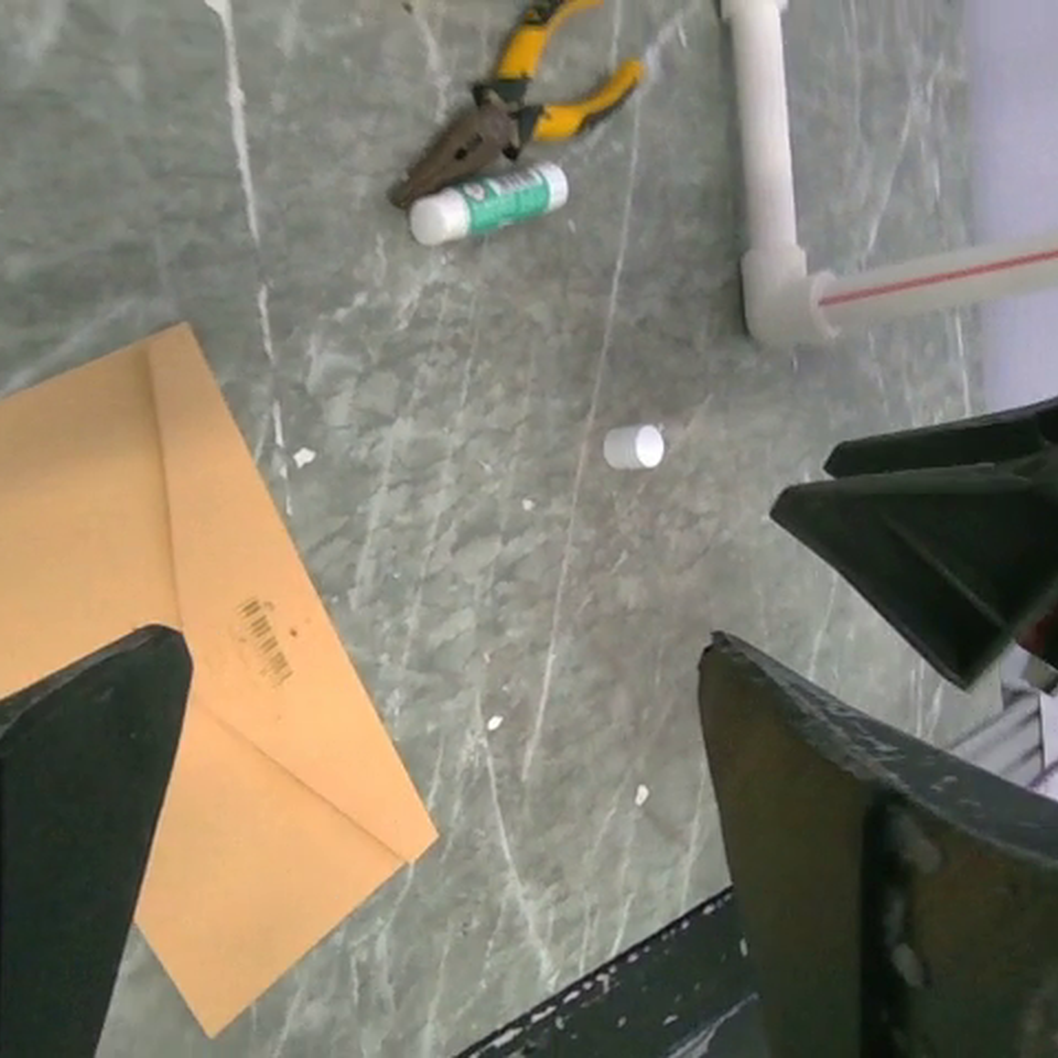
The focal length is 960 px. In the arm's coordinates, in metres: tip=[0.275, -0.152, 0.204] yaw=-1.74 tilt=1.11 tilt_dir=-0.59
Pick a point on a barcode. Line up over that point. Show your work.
Barcode: pixel (256, 616)
Going straight down, the gripper lands at: (71, 617)
Offset right in the picture ~ 0.063 m
Offset up in the picture ~ 0.001 m
Picture right, in the arm's axes = (cos(yaw), sin(yaw)) = (cos(-1.74), sin(-1.74)) = (-0.168, -0.986)
Picture up, in the arm's axes = (-sin(yaw), cos(yaw)) = (0.986, -0.168)
Move = offset right * picture right + offset up * picture up = 0.063 * (-0.168, -0.986) + 0.001 * (0.986, -0.168) = (-0.010, -0.062) m
Goal = tip + move = (0.275, -0.152) + (-0.010, -0.062) = (0.265, -0.214) m
Distance to move = sqrt((-0.010)**2 + (-0.062)**2) = 0.063 m
Lined up before moving (within 0.02 m)? 0.063 >= 0.02, so no
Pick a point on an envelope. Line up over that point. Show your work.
Envelope: pixel (73, 508)
Going straight down, the gripper lands at: (71, 617)
Offset right in the picture ~ -0.001 m
Offset up in the picture ~ 0.034 m
Picture right, in the arm's axes = (cos(yaw), sin(yaw)) = (cos(-1.74), sin(-1.74)) = (-0.168, -0.986)
Picture up, in the arm's axes = (-sin(yaw), cos(yaw)) = (0.986, -0.168)
Move = offset right * picture right + offset up * picture up = -0.001 * (-0.168, -0.986) + 0.034 * (0.986, -0.168) = (0.034, -0.005) m
Goal = tip + move = (0.275, -0.152) + (0.034, -0.005) = (0.309, -0.157) m
Distance to move = sqrt(0.034**2 + (-0.005)**2) = 0.034 m
Lined up before moving (within 0.02 m)? 0.034 >= 0.02, so no
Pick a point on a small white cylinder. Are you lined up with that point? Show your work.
Small white cylinder: pixel (633, 441)
Going straight down, the gripper lands at: (71, 617)
Offset right in the picture ~ 0.241 m
Offset up in the picture ~ 0.080 m
Picture right, in the arm's axes = (cos(yaw), sin(yaw)) = (cos(-1.74), sin(-1.74)) = (-0.168, -0.986)
Picture up, in the arm's axes = (-sin(yaw), cos(yaw)) = (0.986, -0.168)
Move = offset right * picture right + offset up * picture up = 0.241 * (-0.168, -0.986) + 0.080 * (0.986, -0.168) = (0.038, -0.251) m
Goal = tip + move = (0.275, -0.152) + (0.038, -0.251) = (0.313, -0.403) m
Distance to move = sqrt(0.038**2 + (-0.251)**2) = 0.254 m
Lined up (within 0.02 m)? 0.254 >= 0.02, so no
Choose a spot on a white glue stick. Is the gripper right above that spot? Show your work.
White glue stick: pixel (490, 203)
Going straight down, the gripper lands at: (71, 617)
Offset right in the picture ~ 0.147 m
Offset up in the picture ~ 0.165 m
Picture right, in the arm's axes = (cos(yaw), sin(yaw)) = (cos(-1.74), sin(-1.74)) = (-0.168, -0.986)
Picture up, in the arm's axes = (-sin(yaw), cos(yaw)) = (0.986, -0.168)
Move = offset right * picture right + offset up * picture up = 0.147 * (-0.168, -0.986) + 0.165 * (0.986, -0.168) = (0.138, -0.173) m
Goal = tip + move = (0.275, -0.152) + (0.138, -0.173) = (0.413, -0.325) m
Distance to move = sqrt(0.138**2 + (-0.173)**2) = 0.221 m
Lined up (within 0.02 m)? 0.221 >= 0.02, so no
